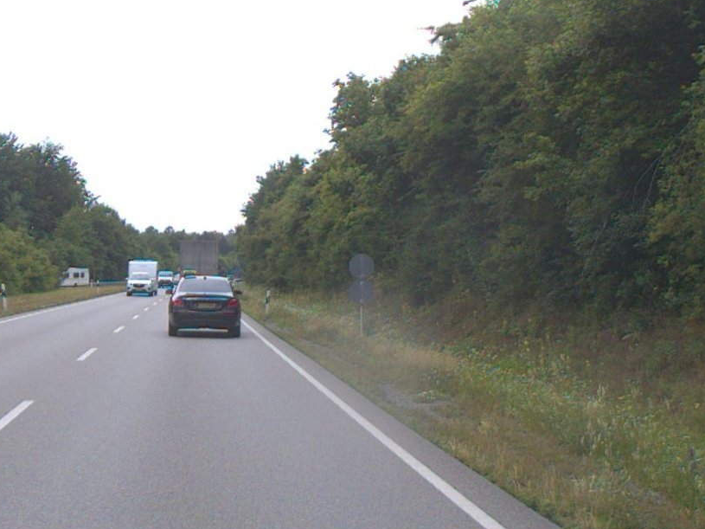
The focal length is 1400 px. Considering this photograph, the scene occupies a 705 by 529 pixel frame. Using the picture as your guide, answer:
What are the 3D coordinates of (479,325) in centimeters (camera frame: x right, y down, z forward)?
(308, 140, 3460)

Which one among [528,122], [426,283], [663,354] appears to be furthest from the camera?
[426,283]

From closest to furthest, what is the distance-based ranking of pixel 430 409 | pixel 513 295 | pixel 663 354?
1. pixel 430 409
2. pixel 663 354
3. pixel 513 295

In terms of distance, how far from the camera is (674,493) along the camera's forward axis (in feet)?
36.0

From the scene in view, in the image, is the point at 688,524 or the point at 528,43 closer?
the point at 688,524

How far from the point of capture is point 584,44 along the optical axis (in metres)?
21.6

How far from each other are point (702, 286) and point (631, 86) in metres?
4.97

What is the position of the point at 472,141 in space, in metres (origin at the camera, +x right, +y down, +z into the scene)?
(2.82, -2.79, 33.64)

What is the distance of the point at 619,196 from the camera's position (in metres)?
23.5

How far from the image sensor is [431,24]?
3843 cm

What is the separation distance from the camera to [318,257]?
7518 cm

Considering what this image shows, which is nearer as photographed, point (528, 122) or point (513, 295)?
point (528, 122)

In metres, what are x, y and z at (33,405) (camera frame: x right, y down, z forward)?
(-3.69, 1.56, 15.91)

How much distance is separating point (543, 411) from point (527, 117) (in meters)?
14.4

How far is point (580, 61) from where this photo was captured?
23373 mm

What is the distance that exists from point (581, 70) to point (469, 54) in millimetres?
10512

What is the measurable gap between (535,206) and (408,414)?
531 inches

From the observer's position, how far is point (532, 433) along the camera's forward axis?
45.9 feet

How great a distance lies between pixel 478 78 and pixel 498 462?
2268cm

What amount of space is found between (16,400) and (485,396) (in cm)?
593

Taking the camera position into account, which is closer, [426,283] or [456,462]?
[456,462]

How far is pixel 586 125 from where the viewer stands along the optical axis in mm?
27157

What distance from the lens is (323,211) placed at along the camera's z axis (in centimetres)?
7127
